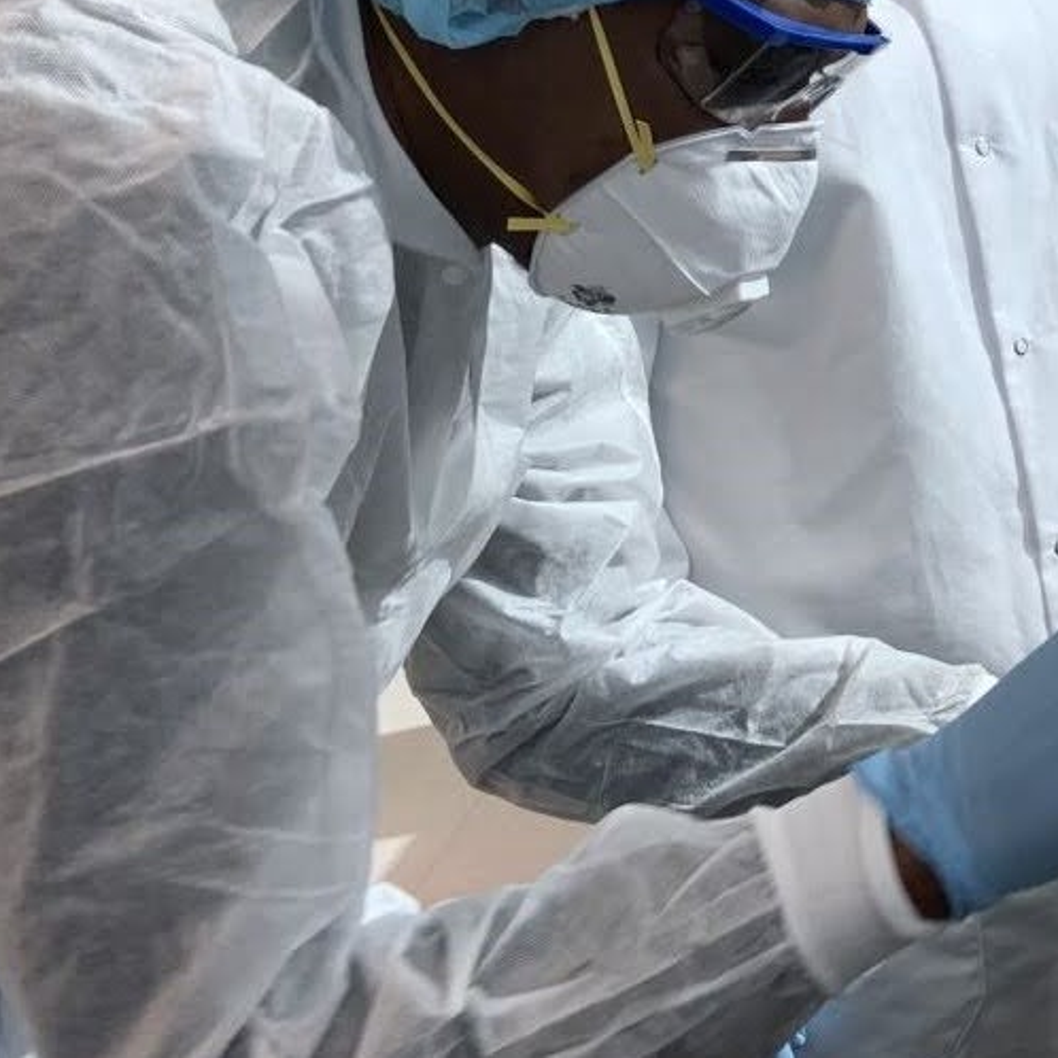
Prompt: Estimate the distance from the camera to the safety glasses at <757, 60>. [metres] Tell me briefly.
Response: About 1.48 m from the camera.

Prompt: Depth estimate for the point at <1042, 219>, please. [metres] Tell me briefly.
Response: It's about 1.85 m away.

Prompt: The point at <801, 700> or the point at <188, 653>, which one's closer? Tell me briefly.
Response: The point at <188, 653> is nearer.

